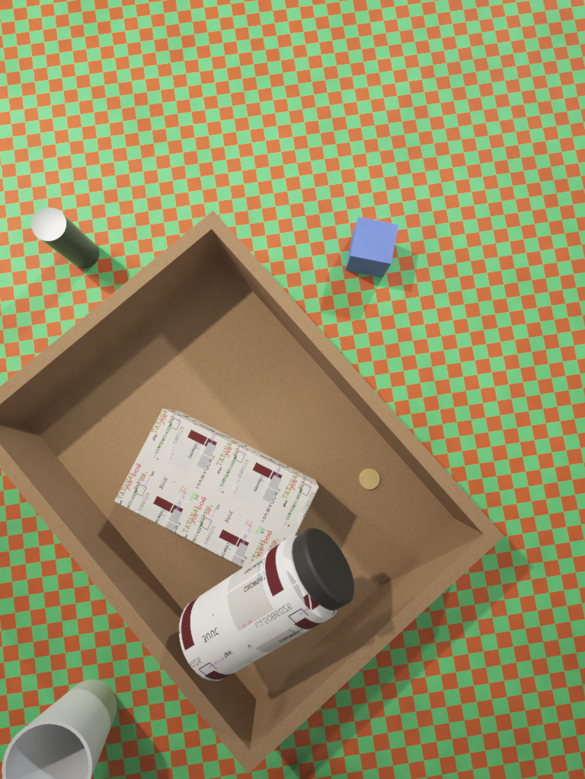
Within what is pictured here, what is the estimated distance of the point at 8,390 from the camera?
40.6cm

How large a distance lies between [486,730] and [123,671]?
0.38 m

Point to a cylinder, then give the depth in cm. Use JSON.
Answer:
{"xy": [65, 237], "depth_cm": 42.7}

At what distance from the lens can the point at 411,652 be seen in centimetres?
45.8

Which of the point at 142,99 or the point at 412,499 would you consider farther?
the point at 142,99

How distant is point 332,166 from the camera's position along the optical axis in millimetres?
503

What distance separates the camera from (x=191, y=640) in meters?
0.35

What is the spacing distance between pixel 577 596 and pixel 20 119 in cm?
80.4

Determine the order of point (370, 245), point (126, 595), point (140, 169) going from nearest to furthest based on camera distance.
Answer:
point (126, 595)
point (370, 245)
point (140, 169)

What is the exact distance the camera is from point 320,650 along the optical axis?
1.441 ft

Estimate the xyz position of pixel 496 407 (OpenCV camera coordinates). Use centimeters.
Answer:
(22.0, 1.9, 48.0)

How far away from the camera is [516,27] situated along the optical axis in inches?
20.41

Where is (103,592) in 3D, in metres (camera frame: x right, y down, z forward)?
(-0.166, 0.178, 0.390)

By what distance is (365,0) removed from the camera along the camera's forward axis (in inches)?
20.52

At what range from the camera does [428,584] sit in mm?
393

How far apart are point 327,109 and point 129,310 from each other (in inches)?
12.70

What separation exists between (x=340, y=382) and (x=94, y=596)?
339 millimetres

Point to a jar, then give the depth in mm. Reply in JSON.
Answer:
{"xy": [266, 605], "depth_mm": 329}

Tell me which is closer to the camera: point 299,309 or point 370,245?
point 299,309
